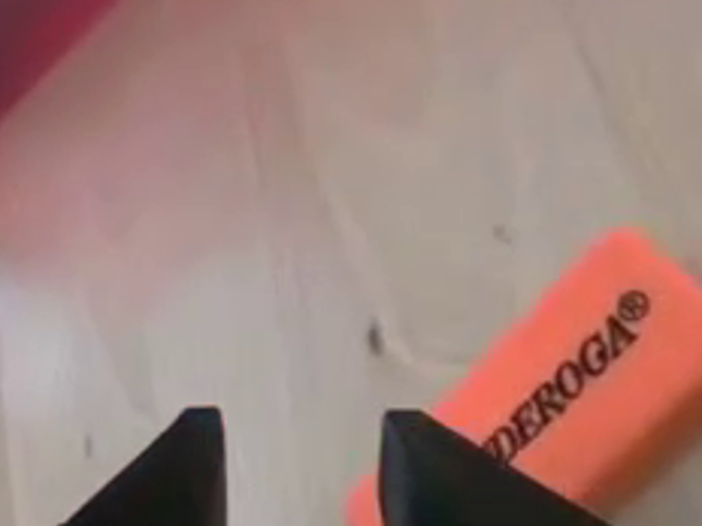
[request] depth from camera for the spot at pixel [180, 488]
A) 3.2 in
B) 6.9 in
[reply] A
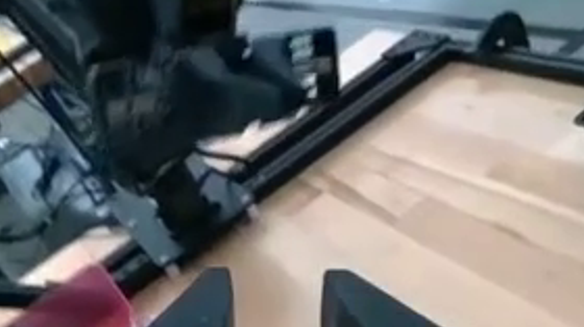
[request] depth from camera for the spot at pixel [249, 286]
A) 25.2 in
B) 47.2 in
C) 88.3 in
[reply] A
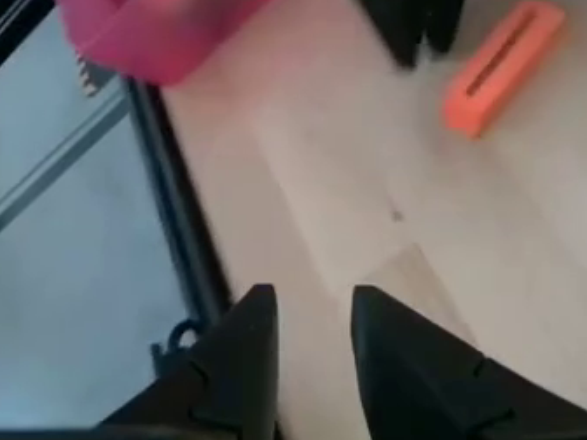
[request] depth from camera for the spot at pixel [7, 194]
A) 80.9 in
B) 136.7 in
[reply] A
